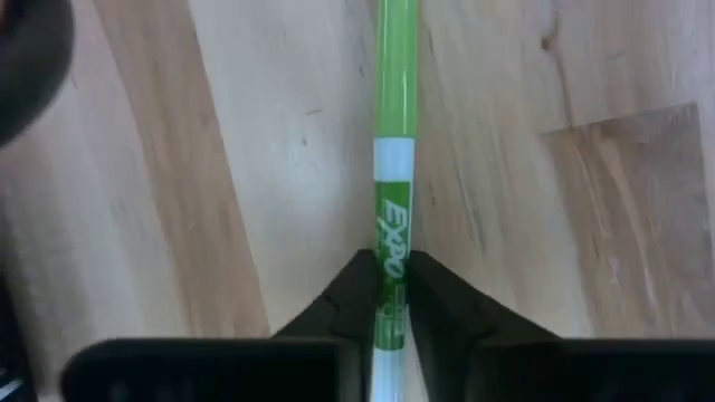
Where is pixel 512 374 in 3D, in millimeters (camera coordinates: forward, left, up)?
(48, -20, -23)

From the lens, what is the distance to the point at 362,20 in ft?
0.301

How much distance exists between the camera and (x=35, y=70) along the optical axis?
103 mm

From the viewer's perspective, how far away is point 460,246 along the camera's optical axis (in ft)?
0.324

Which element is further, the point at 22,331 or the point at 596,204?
the point at 22,331

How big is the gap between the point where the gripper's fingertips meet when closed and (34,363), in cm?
12.4

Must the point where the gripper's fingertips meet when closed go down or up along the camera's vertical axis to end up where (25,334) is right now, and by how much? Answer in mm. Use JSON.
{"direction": "down", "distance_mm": 24}

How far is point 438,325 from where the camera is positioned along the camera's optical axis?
0.076 metres

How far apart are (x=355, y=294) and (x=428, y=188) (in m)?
0.037

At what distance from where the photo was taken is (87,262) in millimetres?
111

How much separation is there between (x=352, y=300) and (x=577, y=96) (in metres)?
0.075

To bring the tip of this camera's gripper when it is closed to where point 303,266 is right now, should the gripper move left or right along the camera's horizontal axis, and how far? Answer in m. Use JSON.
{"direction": "left", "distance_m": 0.026}

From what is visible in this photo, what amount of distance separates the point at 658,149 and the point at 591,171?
17mm

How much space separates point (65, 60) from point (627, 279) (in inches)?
6.56

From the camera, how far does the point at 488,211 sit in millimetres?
97

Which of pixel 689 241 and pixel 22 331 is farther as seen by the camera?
pixel 22 331

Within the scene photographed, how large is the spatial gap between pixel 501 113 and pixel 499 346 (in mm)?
61

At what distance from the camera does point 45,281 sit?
11.4 centimetres

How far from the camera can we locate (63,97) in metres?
0.103

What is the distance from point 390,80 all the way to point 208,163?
55mm

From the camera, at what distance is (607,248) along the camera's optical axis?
95 mm

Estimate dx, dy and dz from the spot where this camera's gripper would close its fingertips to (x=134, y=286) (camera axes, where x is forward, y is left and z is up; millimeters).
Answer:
(1, 80, -6)

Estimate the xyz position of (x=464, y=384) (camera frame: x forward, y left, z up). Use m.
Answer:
(0.064, -0.019, -0.032)

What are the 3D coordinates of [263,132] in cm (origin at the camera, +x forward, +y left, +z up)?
(9.9, 2.7, 2.0)
